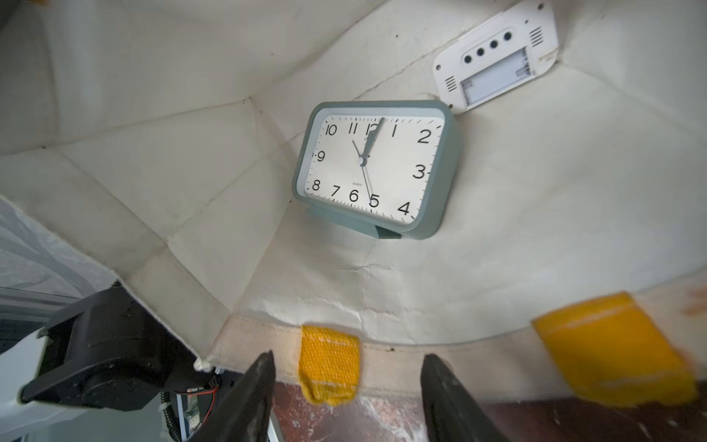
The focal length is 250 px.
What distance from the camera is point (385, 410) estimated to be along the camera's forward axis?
19.5 centimetres

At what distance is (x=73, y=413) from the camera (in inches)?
8.14

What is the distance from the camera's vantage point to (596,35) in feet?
0.453

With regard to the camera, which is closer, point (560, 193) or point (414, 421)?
point (560, 193)

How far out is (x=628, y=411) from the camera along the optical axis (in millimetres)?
133

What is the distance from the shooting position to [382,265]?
7.27 inches

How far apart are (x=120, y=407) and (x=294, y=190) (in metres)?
0.233

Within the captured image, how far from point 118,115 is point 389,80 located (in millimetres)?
199

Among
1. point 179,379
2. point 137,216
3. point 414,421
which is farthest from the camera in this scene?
point 179,379

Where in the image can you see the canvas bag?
(153, 172)

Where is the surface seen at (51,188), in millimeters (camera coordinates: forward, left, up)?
(112, 133, 14)

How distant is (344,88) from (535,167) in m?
0.172

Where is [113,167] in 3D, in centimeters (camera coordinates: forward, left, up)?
(13.6, 12.8, 2.8)

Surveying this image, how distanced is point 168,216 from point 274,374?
0.400ft

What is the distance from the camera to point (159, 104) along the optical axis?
0.529 feet

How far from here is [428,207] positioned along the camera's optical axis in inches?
6.06

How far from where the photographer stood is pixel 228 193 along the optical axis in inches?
7.95

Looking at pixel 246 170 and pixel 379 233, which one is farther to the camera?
pixel 246 170
